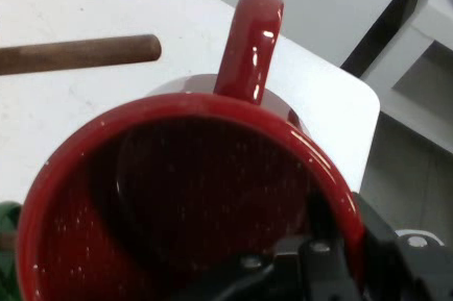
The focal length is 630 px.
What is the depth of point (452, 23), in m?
1.068
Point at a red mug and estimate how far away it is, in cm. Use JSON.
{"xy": [179, 181], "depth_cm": 23.0}
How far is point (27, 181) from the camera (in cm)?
48.6
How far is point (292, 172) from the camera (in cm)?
22.1
